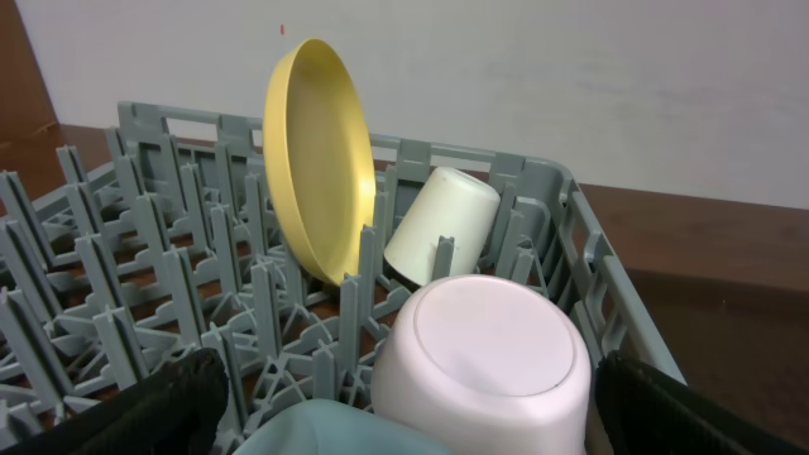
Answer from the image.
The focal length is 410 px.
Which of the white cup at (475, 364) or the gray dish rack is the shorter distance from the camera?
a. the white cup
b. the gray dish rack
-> a
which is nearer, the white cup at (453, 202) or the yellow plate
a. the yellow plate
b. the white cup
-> a
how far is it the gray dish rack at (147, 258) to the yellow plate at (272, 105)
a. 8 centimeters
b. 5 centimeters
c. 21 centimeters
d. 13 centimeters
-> c
